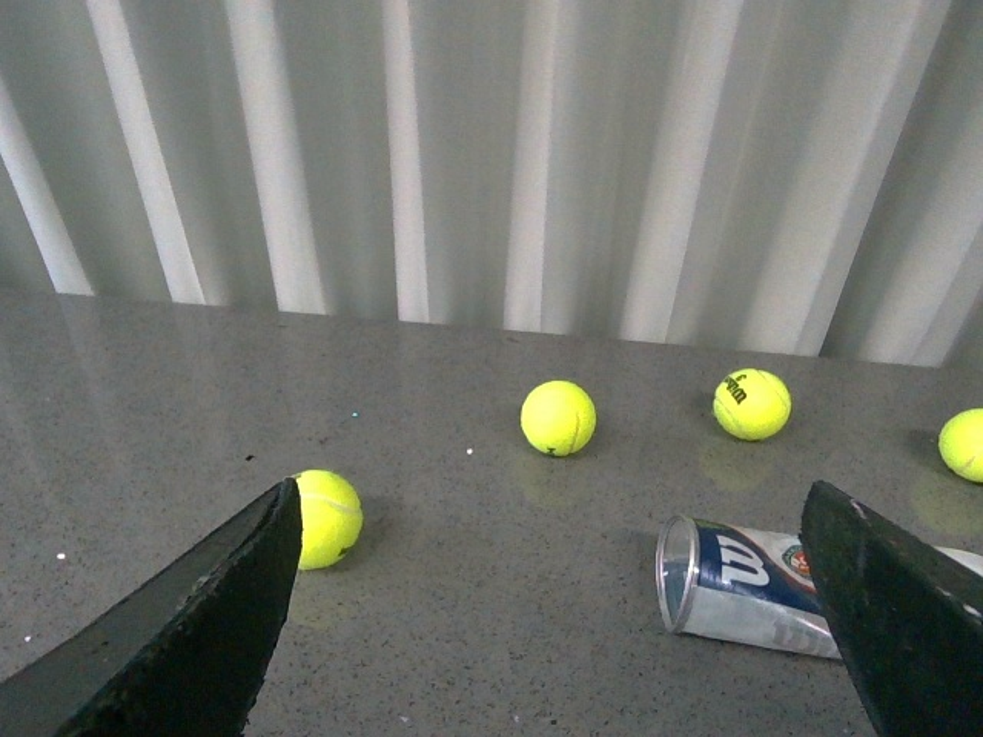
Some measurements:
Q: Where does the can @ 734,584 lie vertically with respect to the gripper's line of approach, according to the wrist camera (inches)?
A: It's 8.5 inches down.
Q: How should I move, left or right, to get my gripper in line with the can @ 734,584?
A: Going by the photo, right.
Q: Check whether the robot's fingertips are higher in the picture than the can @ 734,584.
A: Yes.
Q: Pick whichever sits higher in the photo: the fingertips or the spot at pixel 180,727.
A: In the photo, the fingertips appear higher than the spot at pixel 180,727.
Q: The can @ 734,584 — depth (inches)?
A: Depth: 14.1 inches.
